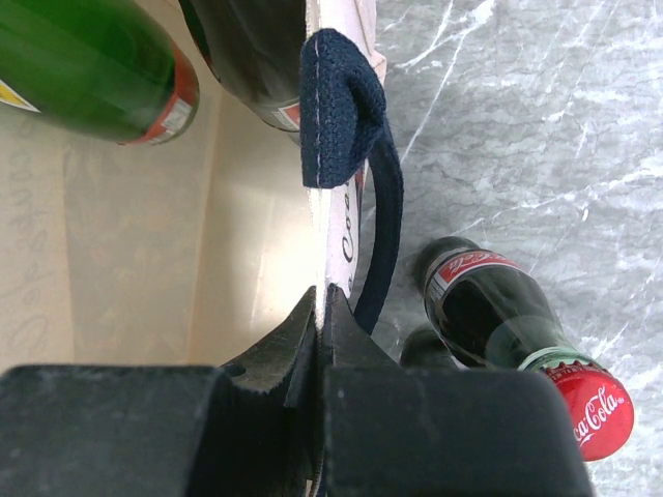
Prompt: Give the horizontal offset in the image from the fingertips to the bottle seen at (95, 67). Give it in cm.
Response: left 9.5 cm

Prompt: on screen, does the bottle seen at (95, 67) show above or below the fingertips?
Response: above

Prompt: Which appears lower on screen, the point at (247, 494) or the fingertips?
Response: the point at (247, 494)

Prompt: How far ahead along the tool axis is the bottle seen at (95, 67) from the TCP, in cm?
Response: 7.9 cm

